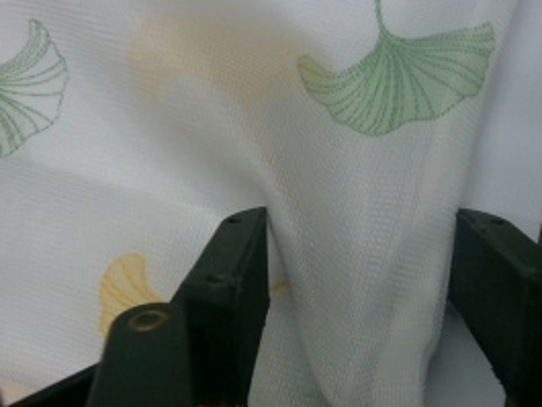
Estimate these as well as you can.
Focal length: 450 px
Prompt: Estimate how far from the lens the fabric at column 360, row 309 is. Round it.
Response: I'd say 0.09 m.

Prompt: The spot at column 240, row 309 and the spot at column 252, row 154: distance? Round it.
Response: About 0.04 m apart.

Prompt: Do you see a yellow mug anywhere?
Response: No

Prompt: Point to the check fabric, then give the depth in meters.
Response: I'd need a view that shows the check fabric, and this one doesn't.

